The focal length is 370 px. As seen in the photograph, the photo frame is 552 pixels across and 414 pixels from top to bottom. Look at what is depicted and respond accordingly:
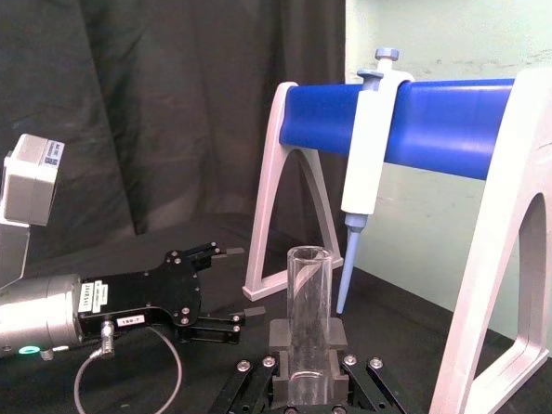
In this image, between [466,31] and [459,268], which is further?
[459,268]

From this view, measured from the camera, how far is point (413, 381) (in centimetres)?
35.7

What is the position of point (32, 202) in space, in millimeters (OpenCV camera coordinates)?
(-142, -2, 212)

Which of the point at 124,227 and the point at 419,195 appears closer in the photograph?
the point at 124,227

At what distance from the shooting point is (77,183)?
642 millimetres

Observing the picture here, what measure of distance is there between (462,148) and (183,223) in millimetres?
619

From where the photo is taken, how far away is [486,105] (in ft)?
0.827

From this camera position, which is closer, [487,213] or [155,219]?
[487,213]

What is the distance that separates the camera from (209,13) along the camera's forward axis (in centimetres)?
68.5

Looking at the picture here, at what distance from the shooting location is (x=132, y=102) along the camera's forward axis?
2.179 ft

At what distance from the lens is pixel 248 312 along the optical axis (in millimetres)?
319

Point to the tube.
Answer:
(308, 306)

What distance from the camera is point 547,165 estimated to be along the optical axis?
0.246 metres

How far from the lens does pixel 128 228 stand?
72.3 cm

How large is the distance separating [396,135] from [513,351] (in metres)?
0.249

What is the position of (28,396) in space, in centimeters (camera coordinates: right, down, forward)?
(-24.5, 18.8, 35.7)

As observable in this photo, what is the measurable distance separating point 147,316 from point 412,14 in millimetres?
693

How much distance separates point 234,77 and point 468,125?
0.568 metres
